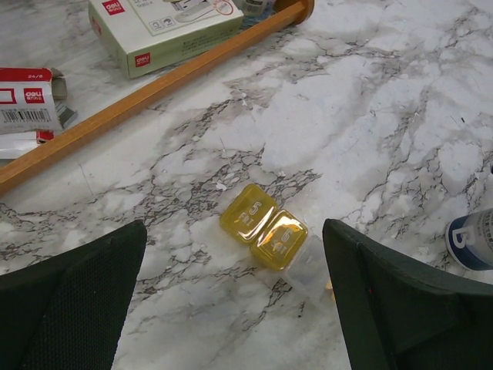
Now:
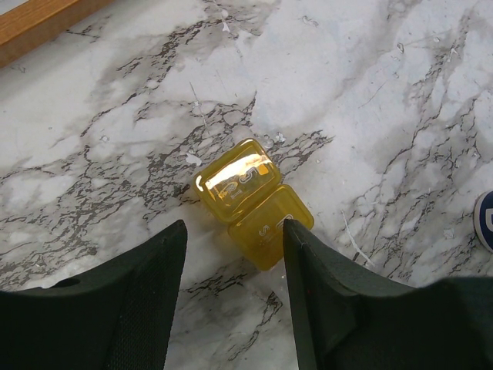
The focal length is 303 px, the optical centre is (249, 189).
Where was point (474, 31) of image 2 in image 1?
[433, 100]
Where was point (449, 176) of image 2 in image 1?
[420, 206]
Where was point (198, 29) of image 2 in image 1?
[226, 104]
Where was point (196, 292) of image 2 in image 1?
[220, 277]
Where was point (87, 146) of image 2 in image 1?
[153, 176]
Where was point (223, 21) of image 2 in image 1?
[242, 99]
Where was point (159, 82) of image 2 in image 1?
[200, 137]
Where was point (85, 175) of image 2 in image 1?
[151, 193]
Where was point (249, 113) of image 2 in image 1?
[260, 157]
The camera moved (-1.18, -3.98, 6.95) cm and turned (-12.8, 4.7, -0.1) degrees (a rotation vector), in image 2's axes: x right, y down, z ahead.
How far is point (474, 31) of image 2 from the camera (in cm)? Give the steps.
In image 1: (433, 100)
Lens distortion: small
Without the rotation = (433, 100) rotated by (12.8, -4.7, 0.1) degrees = (416, 27)
Shift in x = 416 − 474 = -58 px
Pixels from centre = 416 − 249 = 167 px
Depth = (focal length × move right − pixels from centre × move ahead) / shift = (303 × (-1.18) − 167 × 6.95) / (-58) = (-357.54 − 1160.65) / (-58) = -1518.19 / (-58) = 26.2 cm
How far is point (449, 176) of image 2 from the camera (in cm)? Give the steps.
In image 1: (420, 206)
Lens distortion: small
Without the rotation = (420, 206) rotated by (12.8, -4.7, 0.1) degrees = (390, 139)
Shift in x = 390 − 449 = -59 px
Pixels from centre = 390 − 249 = 141 px
Depth = (focal length × move right − pixels from centre × move ahead) / shift = (303 × (-1.18) − 141 × 6.95) / (-59) = (-357.54 − 979.95) / (-59) = -1337.49 / (-59) = 22.7 cm
